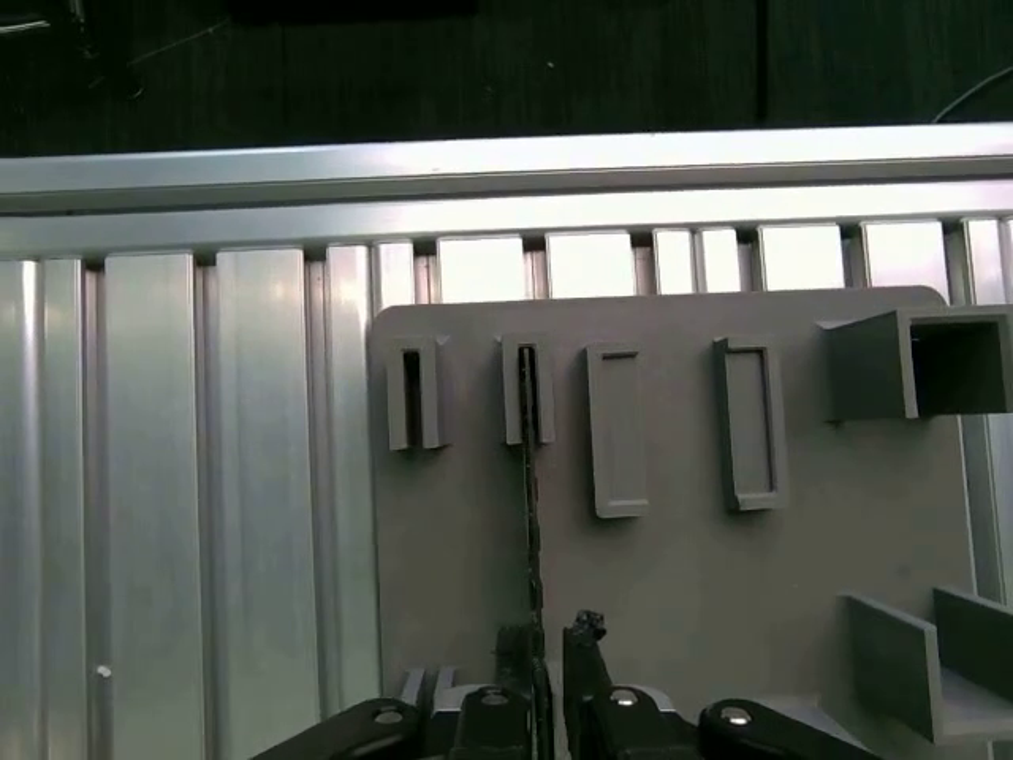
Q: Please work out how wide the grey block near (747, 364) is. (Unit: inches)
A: 0.8in
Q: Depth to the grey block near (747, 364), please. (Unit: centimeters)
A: 21.2cm
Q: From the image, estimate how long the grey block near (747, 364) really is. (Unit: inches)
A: 2.3in
